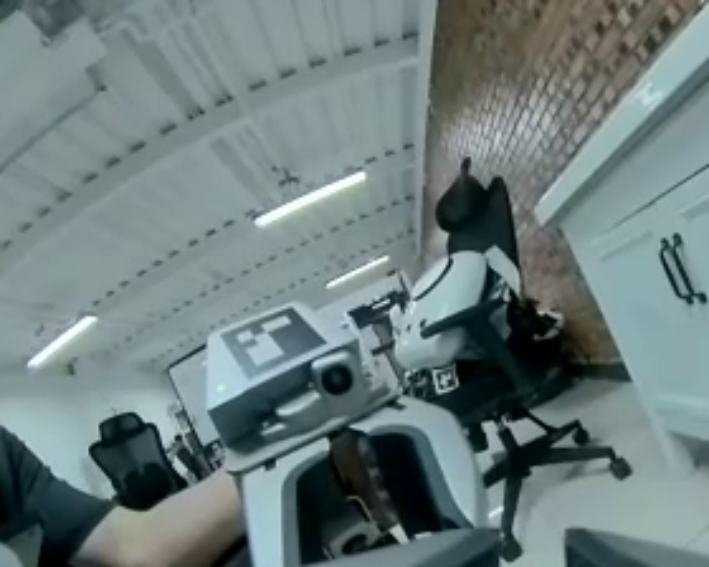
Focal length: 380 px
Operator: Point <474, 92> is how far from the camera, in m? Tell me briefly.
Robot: Its depth is about 1.99 metres.
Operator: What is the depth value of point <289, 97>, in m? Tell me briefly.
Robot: It's 2.71 metres away.
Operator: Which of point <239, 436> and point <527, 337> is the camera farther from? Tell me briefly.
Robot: That would be point <527, 337>.
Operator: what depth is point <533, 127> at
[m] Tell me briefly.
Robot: About 1.52 metres.
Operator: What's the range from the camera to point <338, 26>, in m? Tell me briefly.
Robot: It's 2.39 metres away.
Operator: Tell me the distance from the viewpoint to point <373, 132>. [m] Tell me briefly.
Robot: It's 3.56 metres away.
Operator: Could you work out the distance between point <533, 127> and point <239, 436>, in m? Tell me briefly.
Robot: It's about 1.71 metres.
